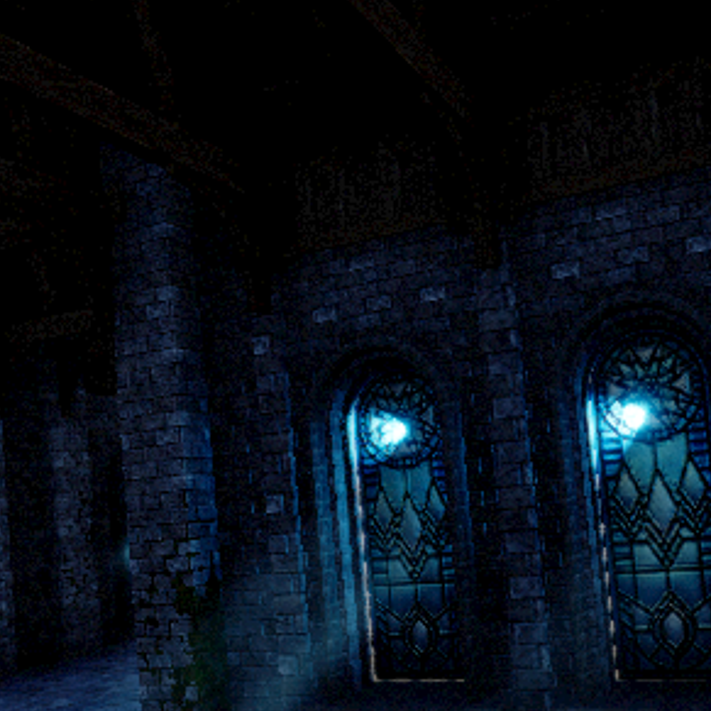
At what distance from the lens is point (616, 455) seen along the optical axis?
317 inches

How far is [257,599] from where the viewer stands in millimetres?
9782

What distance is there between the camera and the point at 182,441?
32.7 ft

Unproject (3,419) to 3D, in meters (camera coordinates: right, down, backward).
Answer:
(-7.10, 1.49, -18.13)

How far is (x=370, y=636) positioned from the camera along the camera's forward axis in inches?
367

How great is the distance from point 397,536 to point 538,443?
88.7 inches

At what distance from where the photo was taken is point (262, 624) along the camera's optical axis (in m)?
9.70

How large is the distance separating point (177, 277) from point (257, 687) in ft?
16.9

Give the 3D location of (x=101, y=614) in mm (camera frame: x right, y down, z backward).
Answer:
(-5692, 6126, -19081)

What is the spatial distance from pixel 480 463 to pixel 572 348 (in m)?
1.65

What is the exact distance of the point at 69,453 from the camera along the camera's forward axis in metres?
18.9

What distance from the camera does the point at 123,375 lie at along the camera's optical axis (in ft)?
34.6

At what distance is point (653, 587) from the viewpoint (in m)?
7.67

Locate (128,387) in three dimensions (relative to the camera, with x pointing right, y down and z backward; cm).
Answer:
(-269, 48, -1049)

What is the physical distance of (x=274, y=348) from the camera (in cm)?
996

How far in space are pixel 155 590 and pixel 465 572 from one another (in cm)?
402

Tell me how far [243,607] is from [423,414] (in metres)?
3.33
